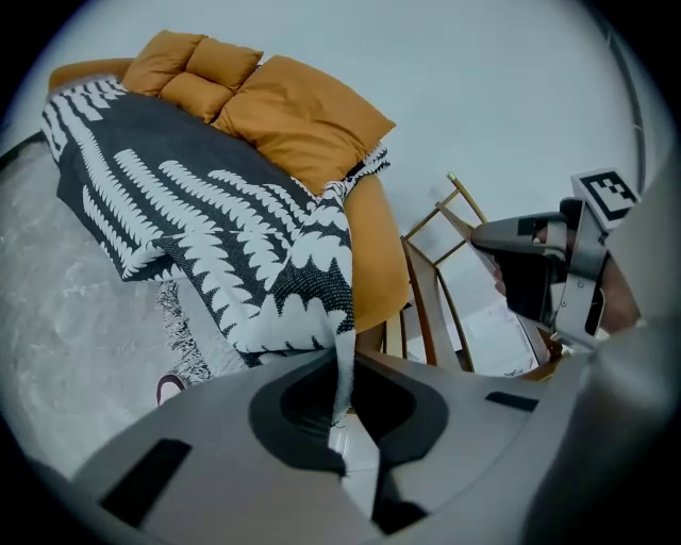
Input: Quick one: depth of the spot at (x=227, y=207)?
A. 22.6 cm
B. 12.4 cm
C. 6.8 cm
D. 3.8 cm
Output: A. 22.6 cm
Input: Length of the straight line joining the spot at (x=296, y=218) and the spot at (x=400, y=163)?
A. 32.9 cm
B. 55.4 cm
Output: B. 55.4 cm
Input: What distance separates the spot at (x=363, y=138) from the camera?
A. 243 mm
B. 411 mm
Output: B. 411 mm
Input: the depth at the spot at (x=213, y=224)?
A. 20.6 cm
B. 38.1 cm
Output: A. 20.6 cm
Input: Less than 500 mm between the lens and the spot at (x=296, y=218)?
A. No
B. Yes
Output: B. Yes
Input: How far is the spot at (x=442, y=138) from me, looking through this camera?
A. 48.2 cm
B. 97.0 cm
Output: A. 48.2 cm
